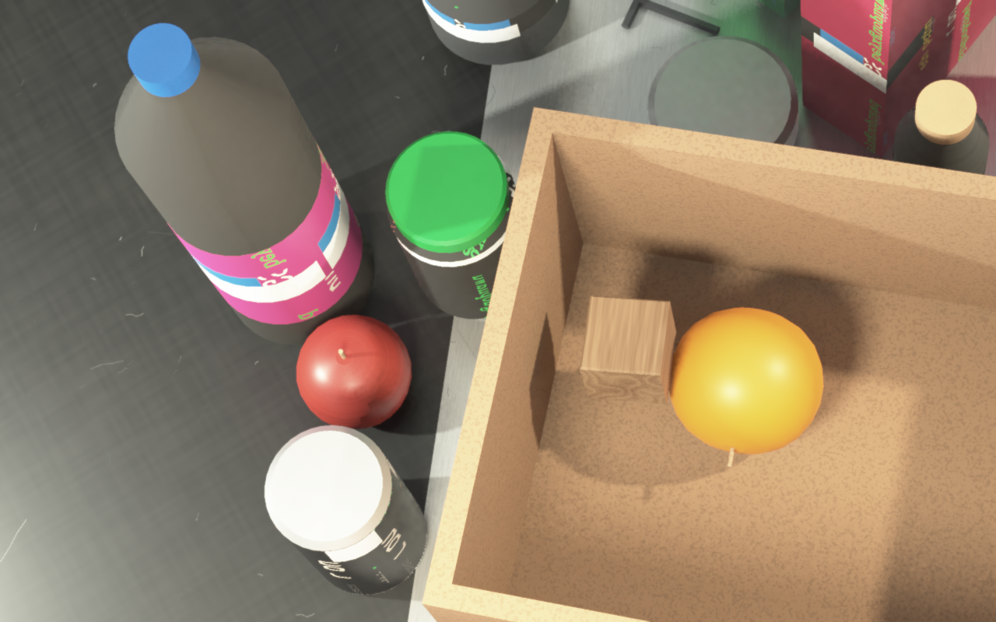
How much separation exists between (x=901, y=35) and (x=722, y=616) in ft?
1.07

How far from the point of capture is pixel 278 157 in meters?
1.15

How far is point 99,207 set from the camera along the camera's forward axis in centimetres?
140.5

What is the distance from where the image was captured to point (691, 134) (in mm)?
1186

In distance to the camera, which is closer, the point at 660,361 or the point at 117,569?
the point at 660,361

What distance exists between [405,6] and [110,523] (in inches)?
13.95

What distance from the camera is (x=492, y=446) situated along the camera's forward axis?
3.859ft

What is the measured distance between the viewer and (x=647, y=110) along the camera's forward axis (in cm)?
137.7

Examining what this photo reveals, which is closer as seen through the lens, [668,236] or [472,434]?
[472,434]

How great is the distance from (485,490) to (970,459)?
0.933 feet

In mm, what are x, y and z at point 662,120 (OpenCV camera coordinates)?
(93, -108, 1336)

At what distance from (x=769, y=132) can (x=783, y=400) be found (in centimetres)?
17.2

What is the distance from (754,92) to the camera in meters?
1.33

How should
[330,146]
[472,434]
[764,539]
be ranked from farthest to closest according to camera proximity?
1. [330,146]
2. [764,539]
3. [472,434]

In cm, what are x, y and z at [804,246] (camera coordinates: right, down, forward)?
(16.6, -3.5, 127.9)

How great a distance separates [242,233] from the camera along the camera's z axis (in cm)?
118.7

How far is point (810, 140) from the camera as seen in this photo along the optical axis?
1.36 metres
